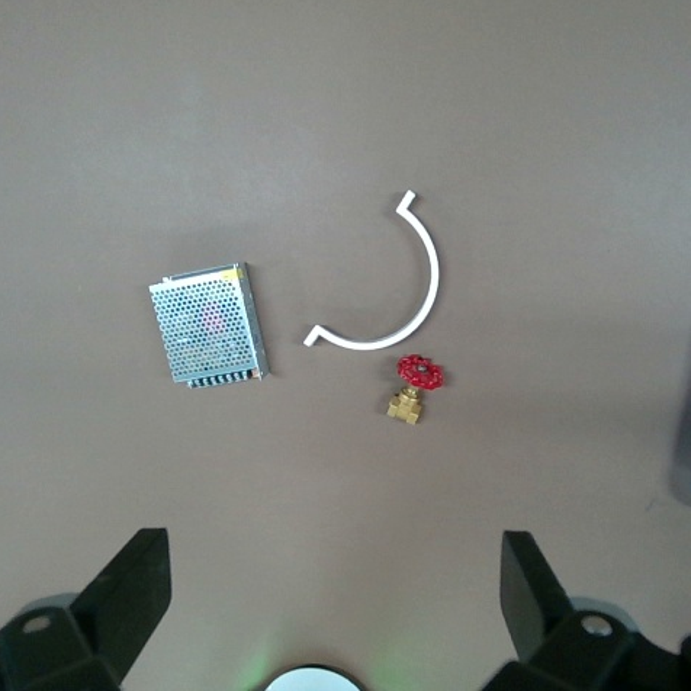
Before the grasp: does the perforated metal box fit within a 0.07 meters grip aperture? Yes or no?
no

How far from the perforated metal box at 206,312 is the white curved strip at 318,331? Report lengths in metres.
0.122 meters

